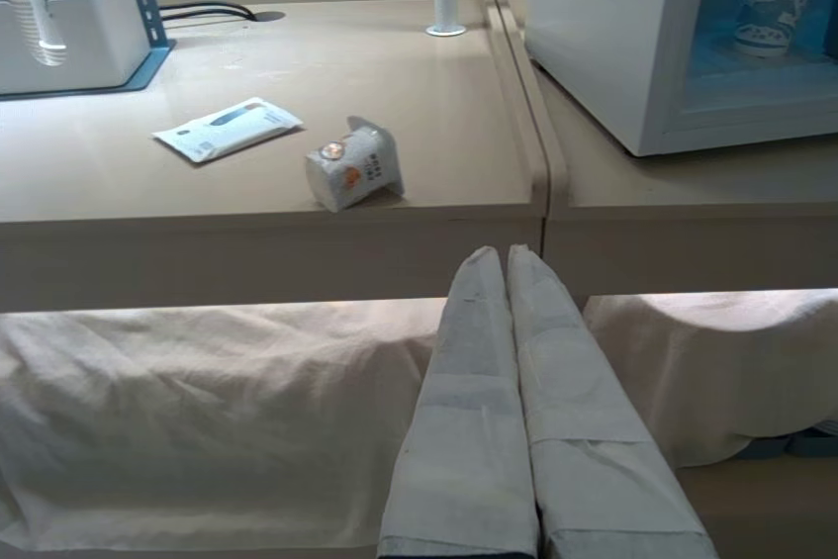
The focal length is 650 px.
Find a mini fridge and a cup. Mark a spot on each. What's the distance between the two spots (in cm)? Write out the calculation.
Mini fridge: pixel (598, 61), depth ≈ 62.0 cm
Cup: pixel (355, 165), depth ≈ 51.0 cm
Gap in the image plane ≈ 25.0 cm
Depth gap = 62.0 - 51.0 = 11.0 cm
Total distance = √(gap in the image plane² + depth gap²) = √(25.0² + 11.0²) = 27.3 cm
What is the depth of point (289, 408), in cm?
84.1
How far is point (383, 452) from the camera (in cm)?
84.3
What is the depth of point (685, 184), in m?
0.565
